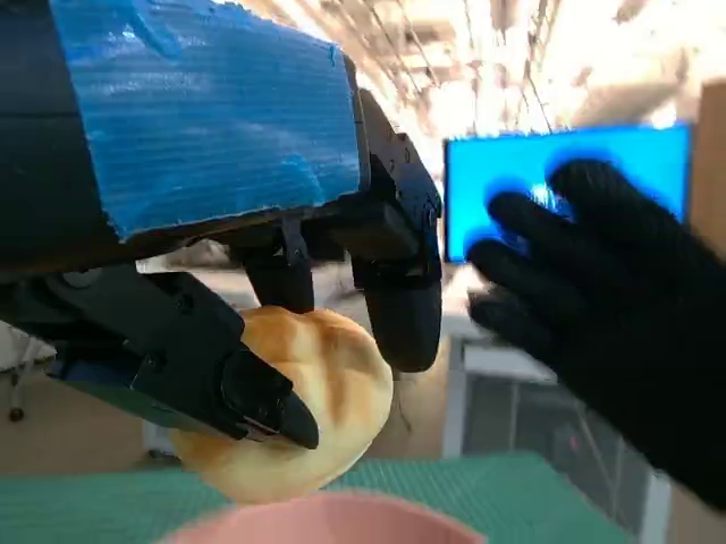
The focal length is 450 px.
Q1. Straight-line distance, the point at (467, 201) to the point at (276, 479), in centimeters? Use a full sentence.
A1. From the point at (467, 201) to the point at (276, 479) it is 117 cm.

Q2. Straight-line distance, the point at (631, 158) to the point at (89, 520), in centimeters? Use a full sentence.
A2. From the point at (631, 158) to the point at (89, 520) it is 127 cm.

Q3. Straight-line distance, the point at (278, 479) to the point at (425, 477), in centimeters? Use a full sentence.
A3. From the point at (278, 479) to the point at (425, 477) it is 37 cm.

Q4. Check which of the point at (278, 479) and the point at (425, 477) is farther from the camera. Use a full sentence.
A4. Between the point at (278, 479) and the point at (425, 477), the object deeper in the scene is the point at (425, 477).

